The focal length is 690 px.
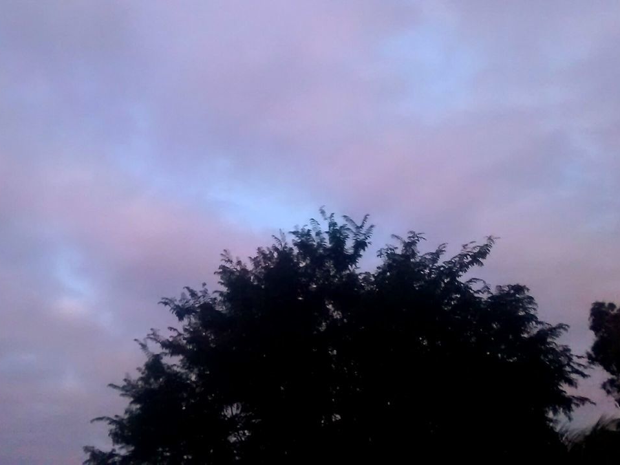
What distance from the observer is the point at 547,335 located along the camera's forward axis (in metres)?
16.9

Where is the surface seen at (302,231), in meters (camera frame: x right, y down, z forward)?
(-0.20, -0.03, 18.04)

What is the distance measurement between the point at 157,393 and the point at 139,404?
0.71 meters

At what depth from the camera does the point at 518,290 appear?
17327 mm

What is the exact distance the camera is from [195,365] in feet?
54.0

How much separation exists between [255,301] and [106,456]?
18.7ft

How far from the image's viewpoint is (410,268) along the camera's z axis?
16.9 meters

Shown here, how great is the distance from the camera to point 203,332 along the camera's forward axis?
17122 millimetres

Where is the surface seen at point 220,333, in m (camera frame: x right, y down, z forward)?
(-2.15, 2.43, 16.64)

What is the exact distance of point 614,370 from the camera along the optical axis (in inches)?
1156

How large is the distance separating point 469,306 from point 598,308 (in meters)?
18.5

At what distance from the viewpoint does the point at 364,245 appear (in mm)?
18030

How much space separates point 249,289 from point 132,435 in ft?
14.8

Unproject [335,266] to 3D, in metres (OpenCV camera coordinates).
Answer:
(0.64, 0.85, 17.65)

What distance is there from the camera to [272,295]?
54.4 ft

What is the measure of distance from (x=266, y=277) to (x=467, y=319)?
4929 millimetres

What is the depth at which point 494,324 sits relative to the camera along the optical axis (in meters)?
16.8

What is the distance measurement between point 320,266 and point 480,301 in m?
4.01
